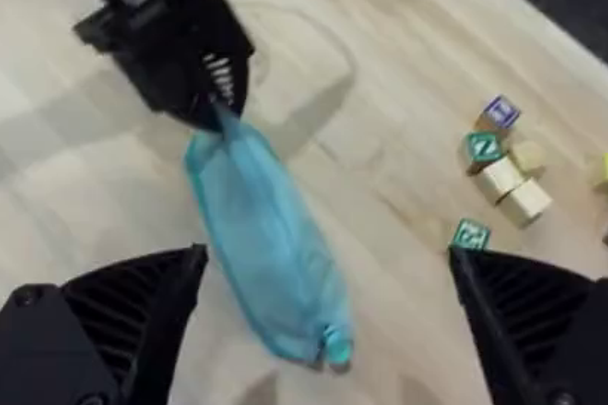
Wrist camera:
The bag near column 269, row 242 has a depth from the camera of 42.9 cm.
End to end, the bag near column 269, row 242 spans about 20.5 cm.
